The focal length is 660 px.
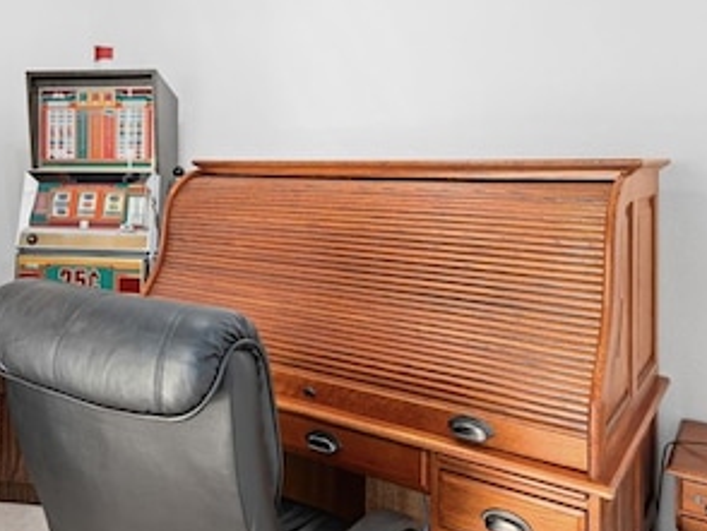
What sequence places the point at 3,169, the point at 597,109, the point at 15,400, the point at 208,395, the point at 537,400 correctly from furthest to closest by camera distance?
the point at 3,169 > the point at 597,109 > the point at 537,400 > the point at 15,400 > the point at 208,395

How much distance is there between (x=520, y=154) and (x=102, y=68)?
74.2 inches

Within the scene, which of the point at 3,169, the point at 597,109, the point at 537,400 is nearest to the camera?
the point at 537,400

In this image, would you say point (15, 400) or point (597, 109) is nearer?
point (15, 400)

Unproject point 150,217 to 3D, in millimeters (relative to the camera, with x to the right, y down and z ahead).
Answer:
(-901, -213, 2799)

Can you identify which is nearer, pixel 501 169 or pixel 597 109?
pixel 501 169

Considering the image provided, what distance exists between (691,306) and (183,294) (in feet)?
5.21

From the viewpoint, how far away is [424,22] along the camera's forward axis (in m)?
2.59

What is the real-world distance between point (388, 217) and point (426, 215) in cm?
11

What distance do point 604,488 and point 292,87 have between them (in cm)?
196

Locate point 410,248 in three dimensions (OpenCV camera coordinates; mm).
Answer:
(136, -59, 1882)

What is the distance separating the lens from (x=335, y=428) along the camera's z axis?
1.84 m

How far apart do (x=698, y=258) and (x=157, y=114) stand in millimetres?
2085

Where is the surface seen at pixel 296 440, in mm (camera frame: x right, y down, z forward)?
(-174, 465, 1902)

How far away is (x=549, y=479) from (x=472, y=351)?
1.01ft

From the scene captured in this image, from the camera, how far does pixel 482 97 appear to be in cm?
254

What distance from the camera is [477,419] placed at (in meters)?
1.69

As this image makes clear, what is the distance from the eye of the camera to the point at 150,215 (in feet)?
9.19

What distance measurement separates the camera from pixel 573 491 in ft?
5.23

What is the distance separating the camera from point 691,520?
6.84 ft

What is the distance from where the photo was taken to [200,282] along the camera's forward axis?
2137mm

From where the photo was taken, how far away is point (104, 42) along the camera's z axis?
339cm

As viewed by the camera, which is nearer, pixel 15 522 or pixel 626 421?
pixel 626 421
